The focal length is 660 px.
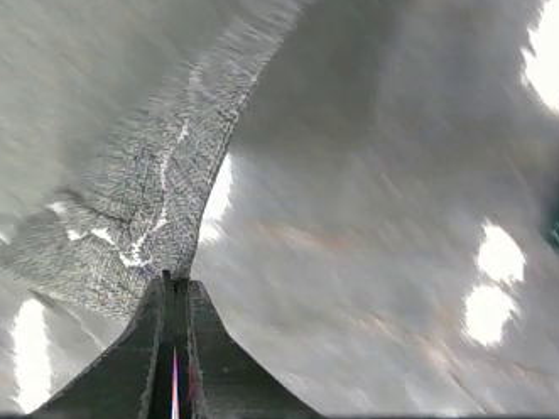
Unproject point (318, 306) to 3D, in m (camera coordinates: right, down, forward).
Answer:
(0.012, 0.031, 0.216)

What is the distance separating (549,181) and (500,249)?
2.3 centimetres

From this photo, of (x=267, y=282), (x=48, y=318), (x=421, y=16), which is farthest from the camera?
(x=48, y=318)

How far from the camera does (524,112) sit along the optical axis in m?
0.178

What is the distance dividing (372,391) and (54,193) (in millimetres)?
127

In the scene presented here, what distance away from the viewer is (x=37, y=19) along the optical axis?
0.655 feet

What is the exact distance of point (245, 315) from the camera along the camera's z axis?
0.225m

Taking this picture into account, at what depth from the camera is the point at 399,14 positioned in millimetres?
175

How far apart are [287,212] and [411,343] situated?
0.056 metres

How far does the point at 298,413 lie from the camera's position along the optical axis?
0.075 meters

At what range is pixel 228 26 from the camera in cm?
18.6

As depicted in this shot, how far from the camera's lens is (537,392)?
0.209m

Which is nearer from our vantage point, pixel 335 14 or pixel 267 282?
pixel 335 14

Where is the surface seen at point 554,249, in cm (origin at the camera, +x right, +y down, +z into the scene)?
(7.3, 1.1, 19.0)

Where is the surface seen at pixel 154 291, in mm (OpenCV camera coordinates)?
(-25, 16, 130)

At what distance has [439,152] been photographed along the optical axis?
187mm

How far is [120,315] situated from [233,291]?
48 millimetres

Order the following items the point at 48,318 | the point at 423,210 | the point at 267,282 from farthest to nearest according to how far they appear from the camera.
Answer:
the point at 48,318 > the point at 267,282 > the point at 423,210

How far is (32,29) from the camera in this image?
0.661 ft

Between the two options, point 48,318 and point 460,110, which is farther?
point 48,318

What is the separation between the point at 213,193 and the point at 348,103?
5.1cm

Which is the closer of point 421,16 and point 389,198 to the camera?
point 421,16
